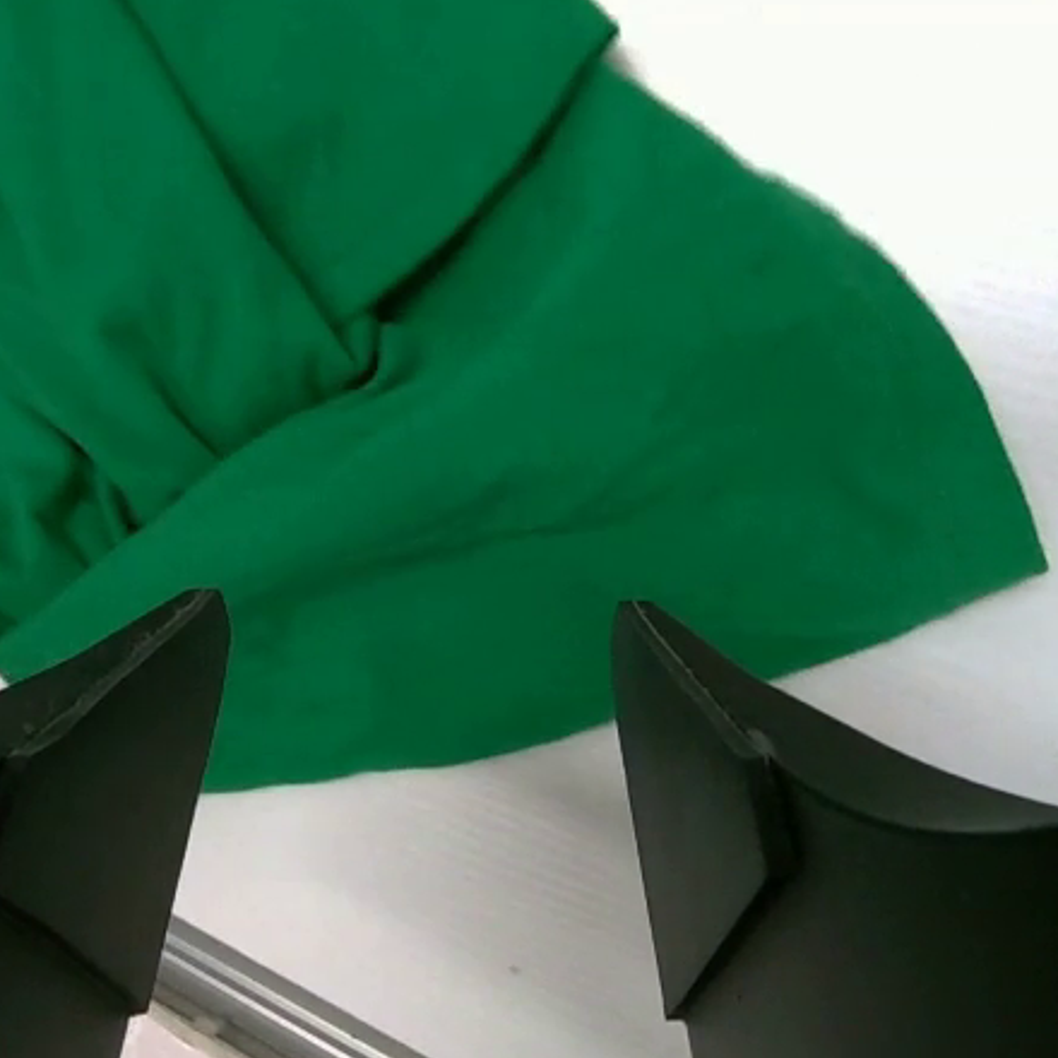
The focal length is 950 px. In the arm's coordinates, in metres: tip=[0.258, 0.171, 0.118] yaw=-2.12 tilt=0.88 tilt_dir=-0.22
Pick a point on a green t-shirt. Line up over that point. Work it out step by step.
Green t-shirt: at (287, 277)
Spot straight below the gripper: (578, 557)
Gap right in the picture ≈ -0.080 m
Gap up in the picture ≈ 0.074 m
Picture right, in the arm's axes = (cos(yaw), sin(yaw)) = (cos(-2.12), sin(-2.12)) = (-0.522, -0.853)
Picture up, in the arm's axes = (-sin(yaw), cos(yaw)) = (0.853, -0.522)
Move = gap right × picture right + gap up × picture up = -0.080 × (-0.522, -0.853) + 0.074 × (0.853, -0.522) = (0.105, 0.030) m
Target = tip + move = (0.258, 0.171) + (0.105, 0.030) = (0.363, 0.201) m
Distance to move = √(0.105² + 0.030²) = 0.109 m
Lined up before moving (within 0.02 m)? 0.109 ≥ 0.02, so no
